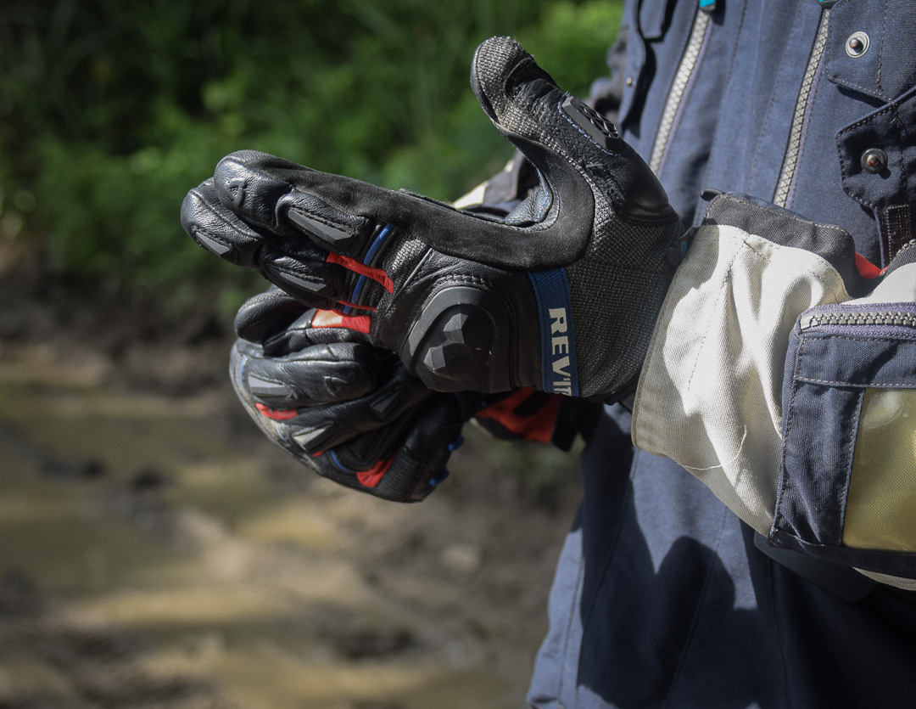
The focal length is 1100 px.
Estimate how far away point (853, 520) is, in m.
0.410
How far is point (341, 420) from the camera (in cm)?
52.7
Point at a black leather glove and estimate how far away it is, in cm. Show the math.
Pixel: (465, 261)
Edges: (182, 221), (670, 265)
Size in the image = sqrt((670 - 182)^2 + (265 - 221)^2) = 490 px
True size ≈ 20.5 cm
Distance from the camera = focal length * true size / size in the image = 1100 * 20.5 / 490 = 46.0 cm
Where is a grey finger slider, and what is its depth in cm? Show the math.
Pixel: (321, 229)
Edges: (287, 212), (350, 244)
Size in the image = sqrt((350 - 287)^2 + (244 - 212)^2) = 71 px
True size ≈ 2.9 cm
Distance from the camera = focal length * true size / size in the image = 1100 * 2.9 / 71 = 44.9 cm
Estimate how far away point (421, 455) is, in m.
0.549
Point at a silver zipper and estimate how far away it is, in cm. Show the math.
Pixel: (801, 114)
Edges: (779, 205), (826, 11)
Size in the image = sqrt((826 - 779)^2 + (205 - 11)^2) = 200 px
True size ≈ 8.9 cm
Distance from the camera = focal length * true size / size in the image = 1100 * 8.9 / 200 = 49.0 cm
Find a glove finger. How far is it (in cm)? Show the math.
Pixel: (354, 416)
Edges: (288, 436), (432, 392)
Size in the image = sqrt((432 - 288)^2 + (436 - 392)^2) = 151 px
True size ≈ 7.2 cm
Distance from the camera = focal length * true size / size in the image = 1100 * 7.2 / 151 = 52.5 cm
